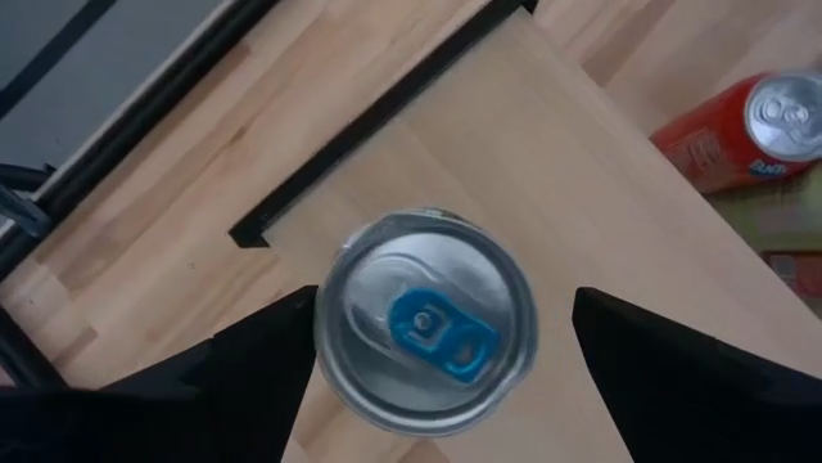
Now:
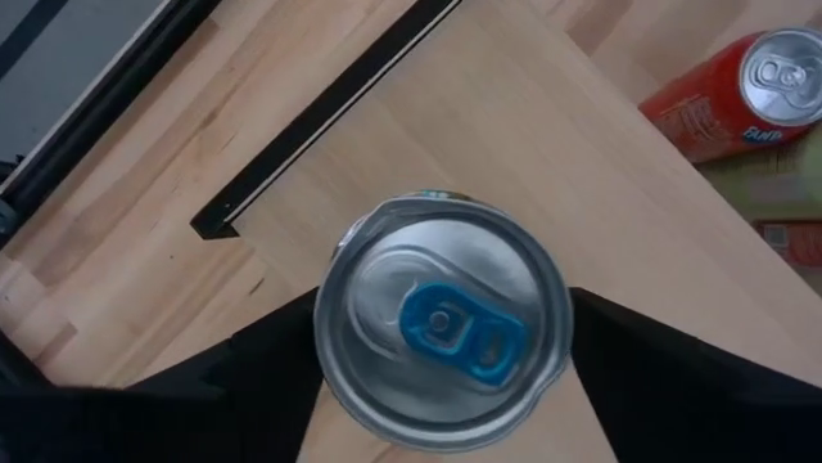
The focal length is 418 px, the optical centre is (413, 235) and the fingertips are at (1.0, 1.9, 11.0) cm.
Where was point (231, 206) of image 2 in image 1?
[267, 217]
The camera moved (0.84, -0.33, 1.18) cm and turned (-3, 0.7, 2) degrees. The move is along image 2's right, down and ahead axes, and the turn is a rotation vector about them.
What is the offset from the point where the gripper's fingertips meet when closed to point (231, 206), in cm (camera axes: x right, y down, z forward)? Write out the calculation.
Same point in image 1: (267, 217)
Lens distortion: small
With the camera's turn undone = (267, 217) rotated by (3, -0.7, -2) degrees = (260, 200)
Disparity in x = 260 - 231 = 29 px
Pixels from centre = 260 - 413 = -153 px
Depth = (focal length · move right - pixels from centre · move ahead) / disparity = (418 · 0.84 - (-153) · 1.18) / 29 = (351.12 - (-180.54)) / 29 = 531.66 / 29 = 18.3 cm
Right of the camera = (x - centre x) · depth / focal length = (231 - 413) · 18.3 / 418 = -8.0 cm
Down from the camera = (y - centre y) · depth / focal length = (206 - 235) · 18.3 / 418 = -1.3 cm
From the fingertips = (right, down, depth) - fingertips = (-8.0, -1.3, 18.3) - (1.0, 1.9, 11.0) = (-9.0, -3.2, 7.3) cm
Is that point where the fingertips would close? no
